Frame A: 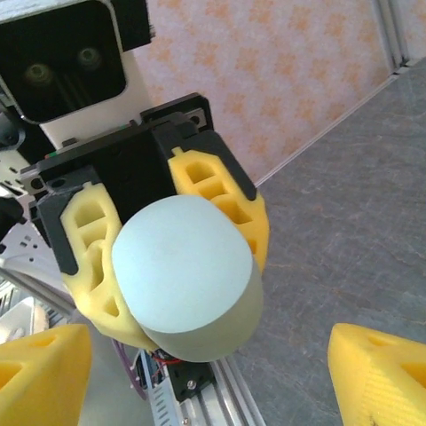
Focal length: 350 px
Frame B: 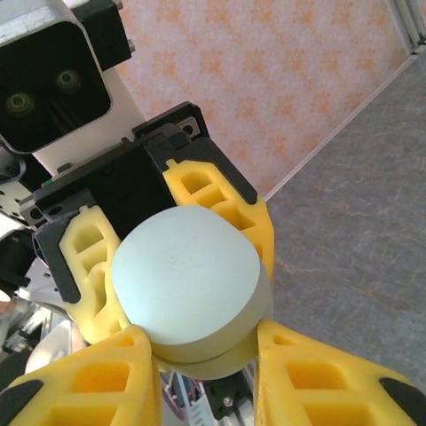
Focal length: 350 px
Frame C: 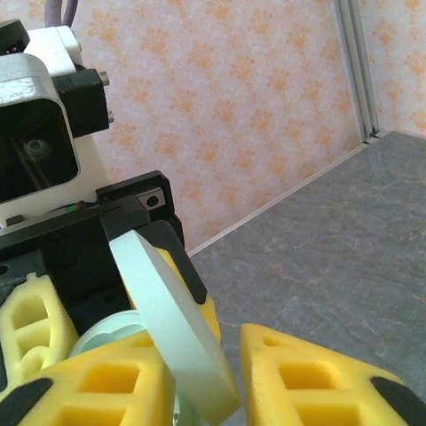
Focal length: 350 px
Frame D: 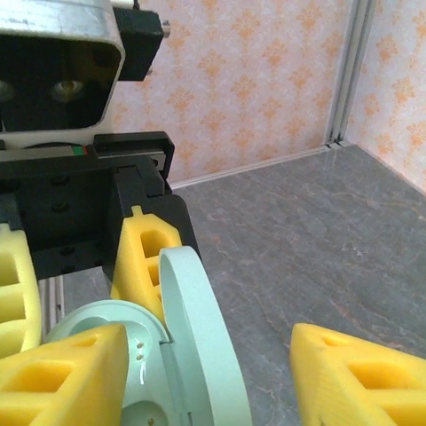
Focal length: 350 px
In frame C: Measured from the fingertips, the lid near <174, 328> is 1 inch away.
